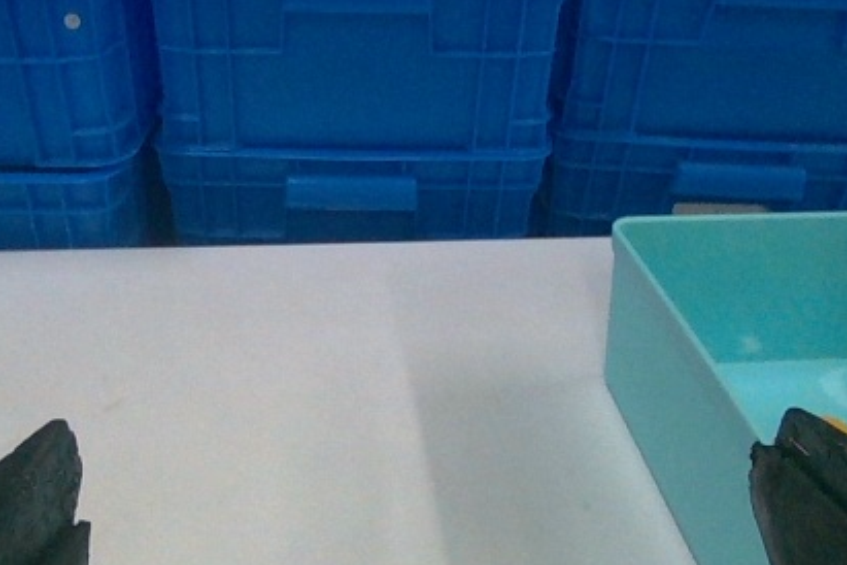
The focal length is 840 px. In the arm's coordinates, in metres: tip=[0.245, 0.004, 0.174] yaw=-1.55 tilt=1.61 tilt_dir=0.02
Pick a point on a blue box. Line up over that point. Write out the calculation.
Blue box: at (666, 347)
Where the gripper would land: below the image
Error right in the image: about 0.138 m
Error up in the image: about 0.245 m
Image right, in the arm's axes = (cos(yaw), sin(yaw)) = (cos(-1.55), sin(-1.55)) = (0.021, -1.000)
Image up, in the arm's axes = (-sin(yaw), cos(yaw)) = (1.000, 0.021)
Move = error right * image right + error up * image up = 0.138 * (0.021, -1.000) + 0.245 * (1.000, 0.021) = (0.248, -0.133) m
Goal = tip + move = (0.245, 0.004) + (0.248, -0.133) = (0.493, -0.129) m
Length of the move = sqrt(0.248^2 + (-0.133)^2) = 0.281 m
Lined up before the move (within 0.02 m)? 0.281 >= 0.02, so no
